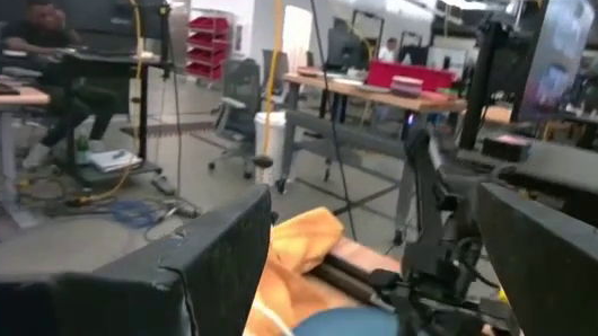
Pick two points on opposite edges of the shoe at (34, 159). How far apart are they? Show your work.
Physical size ~ 18.6 cm
Endpoints: (28, 169), (43, 146)
Size in pixels = sqrt((43 - 28)**2 + (169 - 146)**2) = 27 px
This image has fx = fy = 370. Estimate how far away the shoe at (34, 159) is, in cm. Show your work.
Depth = focal length * physical size / size in pixels = 370 * 18.6 / 27 = 254.9 cm
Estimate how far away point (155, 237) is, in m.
2.164
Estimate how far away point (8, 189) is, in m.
2.173
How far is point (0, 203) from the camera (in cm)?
218.8
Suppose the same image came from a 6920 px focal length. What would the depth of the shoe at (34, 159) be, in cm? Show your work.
Depth = focal length * physical size / size in pixels = 6920 * 18.6 / 27 = 4767.1 cm
